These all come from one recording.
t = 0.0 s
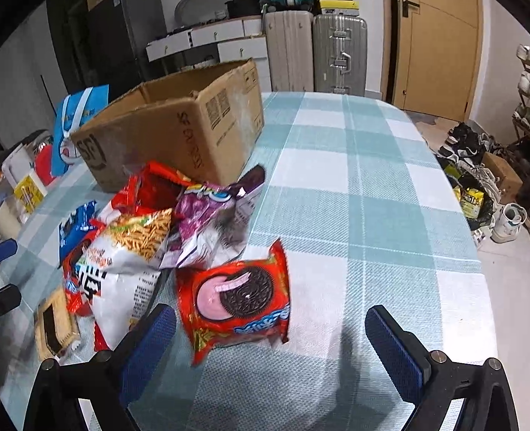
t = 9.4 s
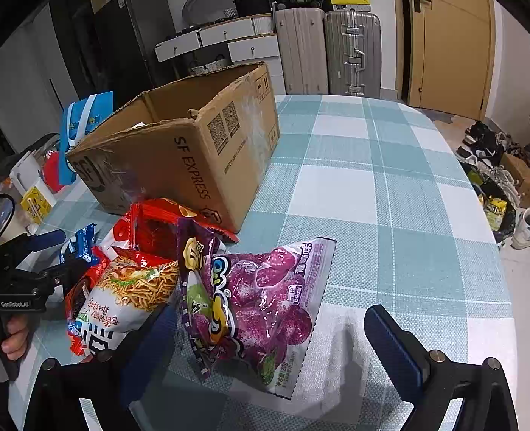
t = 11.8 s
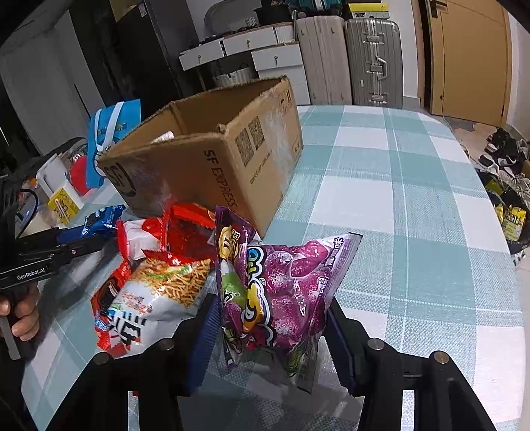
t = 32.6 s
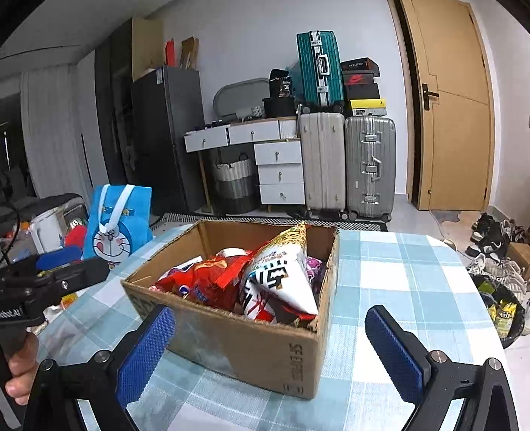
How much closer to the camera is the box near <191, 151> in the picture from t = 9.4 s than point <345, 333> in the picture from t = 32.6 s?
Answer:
9.4 centimetres.
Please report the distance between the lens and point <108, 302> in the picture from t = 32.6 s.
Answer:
31.9 centimetres.
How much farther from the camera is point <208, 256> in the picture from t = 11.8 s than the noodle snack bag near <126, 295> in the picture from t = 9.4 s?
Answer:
4.4 centimetres.
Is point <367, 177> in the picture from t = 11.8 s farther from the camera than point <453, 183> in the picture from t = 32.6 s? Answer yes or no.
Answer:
No.
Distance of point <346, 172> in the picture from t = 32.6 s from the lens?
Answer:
160.3 centimetres.
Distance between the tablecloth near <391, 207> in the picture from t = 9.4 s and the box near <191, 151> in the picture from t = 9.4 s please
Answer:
16.1 centimetres.
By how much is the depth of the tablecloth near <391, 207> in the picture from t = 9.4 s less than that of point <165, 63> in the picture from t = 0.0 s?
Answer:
144.3 centimetres.
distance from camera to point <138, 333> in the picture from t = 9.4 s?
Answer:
7.2 centimetres.
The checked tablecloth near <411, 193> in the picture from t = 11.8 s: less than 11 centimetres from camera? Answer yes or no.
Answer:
No.
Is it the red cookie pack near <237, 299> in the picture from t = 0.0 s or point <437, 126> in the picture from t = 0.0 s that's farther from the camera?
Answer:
Point <437, 126> in the picture from t = 0.0 s.
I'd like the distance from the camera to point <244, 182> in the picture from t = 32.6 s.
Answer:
196.7 centimetres.
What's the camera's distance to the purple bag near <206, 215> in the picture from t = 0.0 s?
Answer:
12.4 centimetres.
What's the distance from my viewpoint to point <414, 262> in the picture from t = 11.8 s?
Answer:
14.6 centimetres.
